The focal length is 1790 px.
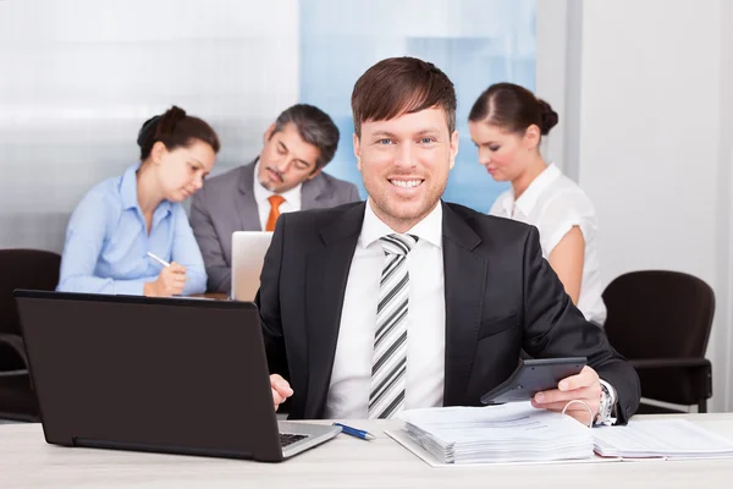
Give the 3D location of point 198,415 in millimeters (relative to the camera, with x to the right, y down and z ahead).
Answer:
(-288, 292, 3062)

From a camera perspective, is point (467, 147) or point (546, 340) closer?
point (546, 340)

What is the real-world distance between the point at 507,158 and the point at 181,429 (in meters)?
4.33

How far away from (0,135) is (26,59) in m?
0.39

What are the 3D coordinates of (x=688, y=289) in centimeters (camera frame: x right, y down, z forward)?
(122, 17, 676)

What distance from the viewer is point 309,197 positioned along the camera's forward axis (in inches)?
334

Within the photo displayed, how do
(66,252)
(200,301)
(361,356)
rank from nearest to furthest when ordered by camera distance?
(200,301) → (361,356) → (66,252)

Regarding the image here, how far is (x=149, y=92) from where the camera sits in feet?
29.0

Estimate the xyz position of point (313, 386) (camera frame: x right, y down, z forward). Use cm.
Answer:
(-12, 32, 399)

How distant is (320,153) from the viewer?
8.44 meters

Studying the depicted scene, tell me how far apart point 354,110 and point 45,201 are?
16.0ft

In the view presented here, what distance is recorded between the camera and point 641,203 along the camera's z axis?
8.92 meters

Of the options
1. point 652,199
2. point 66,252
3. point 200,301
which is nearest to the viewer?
point 200,301

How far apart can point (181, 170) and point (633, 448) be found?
4.78 m

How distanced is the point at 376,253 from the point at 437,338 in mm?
270

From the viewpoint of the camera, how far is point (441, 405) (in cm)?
400

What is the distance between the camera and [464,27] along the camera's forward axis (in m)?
9.19

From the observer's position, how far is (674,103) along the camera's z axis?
8866 mm

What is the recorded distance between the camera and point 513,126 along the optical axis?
23.9 ft

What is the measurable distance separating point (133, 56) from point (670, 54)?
104 inches

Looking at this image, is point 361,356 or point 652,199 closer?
point 361,356

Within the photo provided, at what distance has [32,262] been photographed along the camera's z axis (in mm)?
7508
